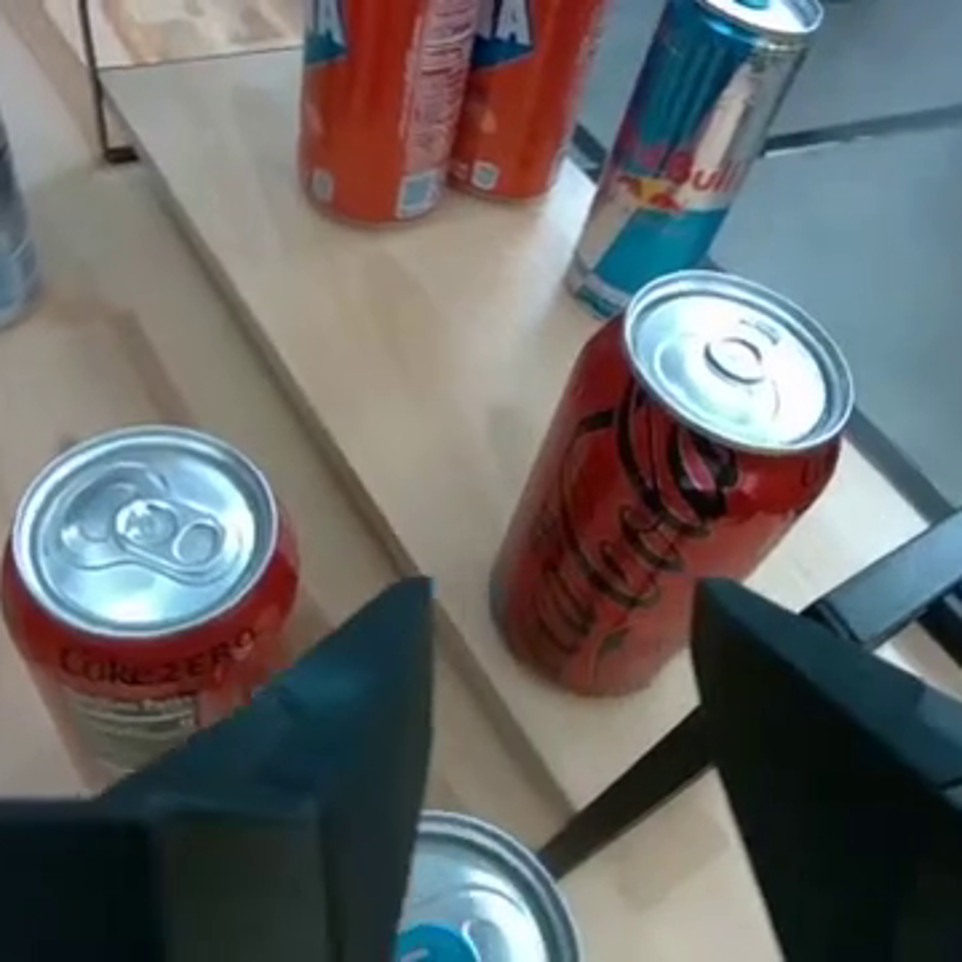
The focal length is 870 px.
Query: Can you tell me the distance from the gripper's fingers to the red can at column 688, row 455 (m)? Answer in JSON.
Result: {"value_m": 0.080}
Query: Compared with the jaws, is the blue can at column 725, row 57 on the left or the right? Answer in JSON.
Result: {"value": "right"}
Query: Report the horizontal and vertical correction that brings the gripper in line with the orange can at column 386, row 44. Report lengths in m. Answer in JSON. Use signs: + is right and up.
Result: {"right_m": -0.053, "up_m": 0.090}
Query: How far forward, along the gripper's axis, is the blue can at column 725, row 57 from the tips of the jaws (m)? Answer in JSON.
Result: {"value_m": 0.218}
